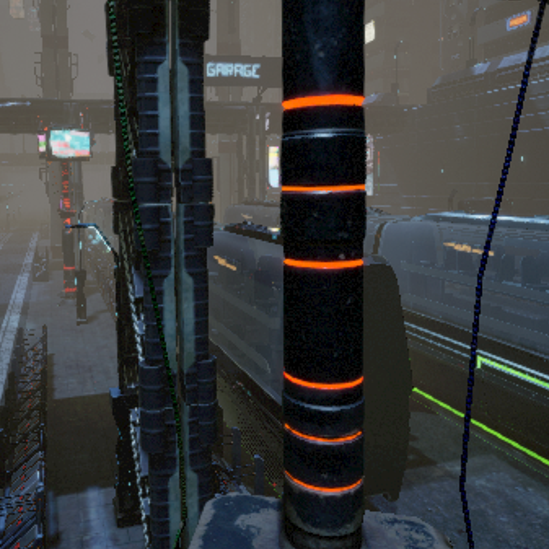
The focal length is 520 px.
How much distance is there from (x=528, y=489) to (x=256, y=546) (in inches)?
556

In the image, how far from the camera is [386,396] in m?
11.1

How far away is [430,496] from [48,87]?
41126 mm

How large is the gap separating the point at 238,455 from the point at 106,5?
30.3ft

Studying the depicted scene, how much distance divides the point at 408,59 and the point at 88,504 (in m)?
66.5

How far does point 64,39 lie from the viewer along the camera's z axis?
40489 millimetres

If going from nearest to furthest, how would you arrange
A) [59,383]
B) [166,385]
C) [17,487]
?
[166,385] < [17,487] < [59,383]

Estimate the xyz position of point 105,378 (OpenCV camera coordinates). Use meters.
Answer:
(-5.64, 3.41, 16.84)

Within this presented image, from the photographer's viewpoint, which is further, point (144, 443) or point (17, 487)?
point (17, 487)

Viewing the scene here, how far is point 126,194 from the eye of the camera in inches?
369

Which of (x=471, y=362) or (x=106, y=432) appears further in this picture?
(x=106, y=432)

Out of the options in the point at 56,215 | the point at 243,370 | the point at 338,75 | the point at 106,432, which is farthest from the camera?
the point at 56,215

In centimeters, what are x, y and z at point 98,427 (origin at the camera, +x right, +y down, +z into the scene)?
(-468, 401, 1352)

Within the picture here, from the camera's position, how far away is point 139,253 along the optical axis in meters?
8.12

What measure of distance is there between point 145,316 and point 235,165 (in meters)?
42.5

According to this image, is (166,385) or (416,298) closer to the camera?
(166,385)

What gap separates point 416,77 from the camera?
6666 centimetres

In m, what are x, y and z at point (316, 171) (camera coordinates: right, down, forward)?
(0.12, -0.32, 1.64)

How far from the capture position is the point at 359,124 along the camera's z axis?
1676mm

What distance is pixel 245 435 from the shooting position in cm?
1278

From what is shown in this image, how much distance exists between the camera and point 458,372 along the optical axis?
16005 millimetres

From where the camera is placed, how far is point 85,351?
19.5m

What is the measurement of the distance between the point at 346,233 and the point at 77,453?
40.7ft
